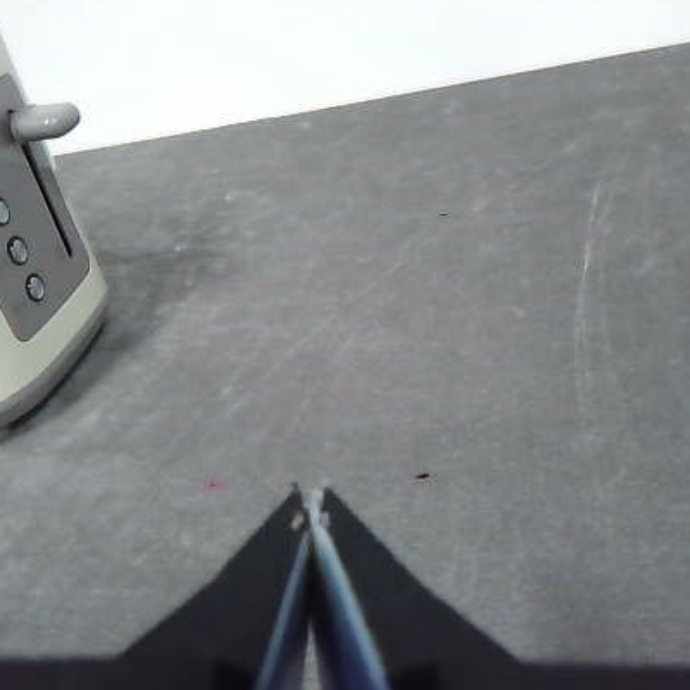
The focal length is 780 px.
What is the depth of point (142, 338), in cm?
45.6
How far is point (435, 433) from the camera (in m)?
0.327
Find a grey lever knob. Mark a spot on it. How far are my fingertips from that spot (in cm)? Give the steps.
Where the fingertips would meet: at (318, 546), depth ≈ 12.3 cm
Grey lever knob: at (43, 121), depth ≈ 37.0 cm
Ahead = object depth - fingertip depth = 37.0 - 12.3 = 24.7 cm
Right of the fingertips ≈ -12.8 cm
Down from the fingertips ≈ -14.3 cm
Straight-line distance = √(ahead² + right² + down²) = √(24.7² + (-12.8)² + (-14.3)²) = 31.3 cm
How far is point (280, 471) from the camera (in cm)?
33.0
